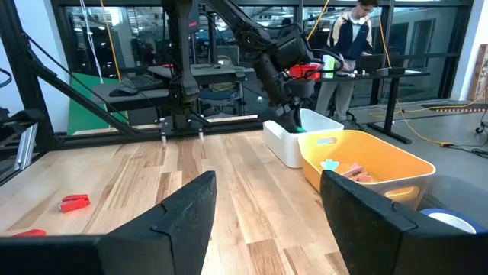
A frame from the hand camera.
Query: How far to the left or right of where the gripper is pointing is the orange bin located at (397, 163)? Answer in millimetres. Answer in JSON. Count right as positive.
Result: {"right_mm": 236}
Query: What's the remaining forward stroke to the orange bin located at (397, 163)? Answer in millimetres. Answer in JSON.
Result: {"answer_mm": 272}
